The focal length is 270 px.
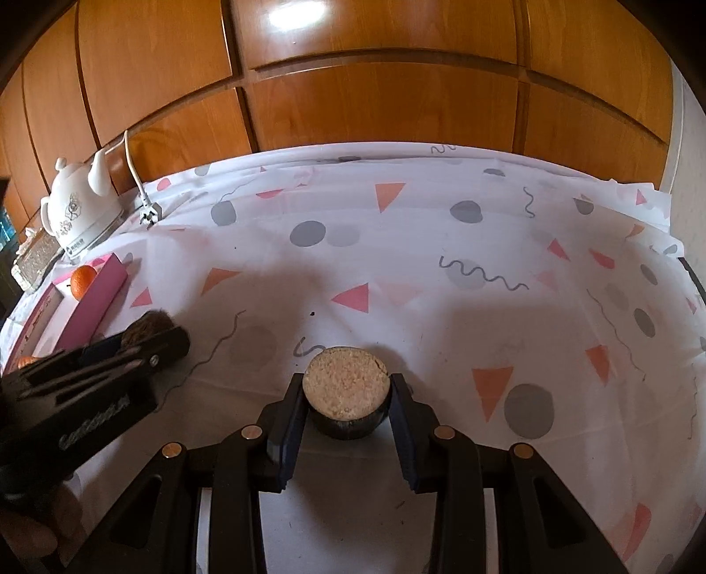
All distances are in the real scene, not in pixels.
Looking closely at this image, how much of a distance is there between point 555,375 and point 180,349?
0.688 ft

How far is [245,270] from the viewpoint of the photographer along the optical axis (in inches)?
7.71

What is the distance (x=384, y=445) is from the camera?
10.6cm

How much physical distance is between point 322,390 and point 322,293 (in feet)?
0.27

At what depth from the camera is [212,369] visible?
13.9 cm

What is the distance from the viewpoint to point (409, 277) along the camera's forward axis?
17.7 cm

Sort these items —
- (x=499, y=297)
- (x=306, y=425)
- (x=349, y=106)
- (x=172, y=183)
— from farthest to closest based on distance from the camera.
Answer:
(x=172, y=183) > (x=349, y=106) > (x=499, y=297) > (x=306, y=425)

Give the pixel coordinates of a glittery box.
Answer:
(35, 266)

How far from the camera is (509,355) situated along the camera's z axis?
127 millimetres

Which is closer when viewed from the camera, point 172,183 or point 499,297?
point 499,297

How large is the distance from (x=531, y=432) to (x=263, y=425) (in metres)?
0.12

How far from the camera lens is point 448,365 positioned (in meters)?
0.13

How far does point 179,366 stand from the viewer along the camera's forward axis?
0.460ft

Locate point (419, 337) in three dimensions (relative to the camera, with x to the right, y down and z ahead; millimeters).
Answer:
(39, 16, 143)

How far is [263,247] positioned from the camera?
0.21m

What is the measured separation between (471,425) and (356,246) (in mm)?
147

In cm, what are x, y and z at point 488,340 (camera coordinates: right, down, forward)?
(7.9, 1.8, 13.6)
